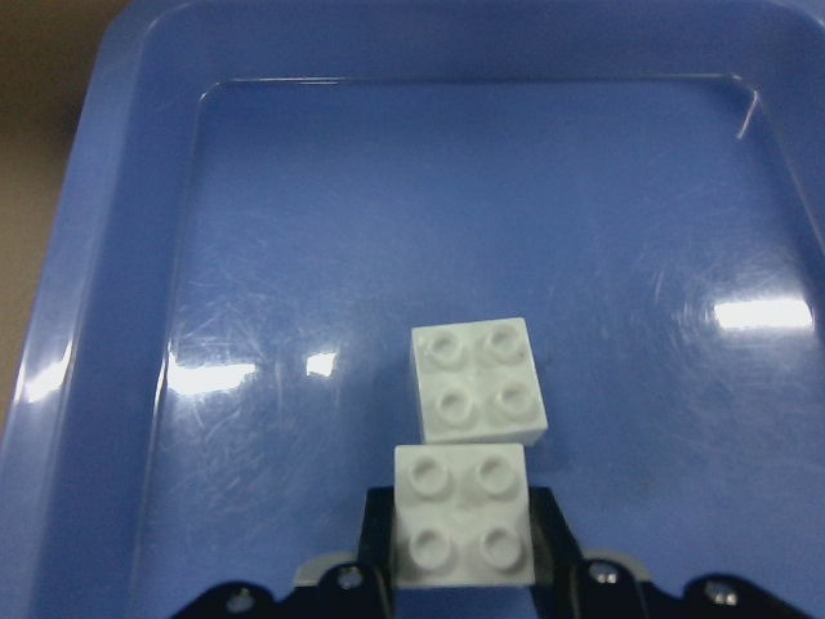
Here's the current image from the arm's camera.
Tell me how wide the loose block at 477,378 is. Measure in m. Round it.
Just about 0.03 meters.

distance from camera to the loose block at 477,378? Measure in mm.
The loose block at 477,378 sits about 160 millimeters away.

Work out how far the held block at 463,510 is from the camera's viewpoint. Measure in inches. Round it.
Maybe 6 inches.

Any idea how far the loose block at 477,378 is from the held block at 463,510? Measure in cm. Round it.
Approximately 3 centimeters.

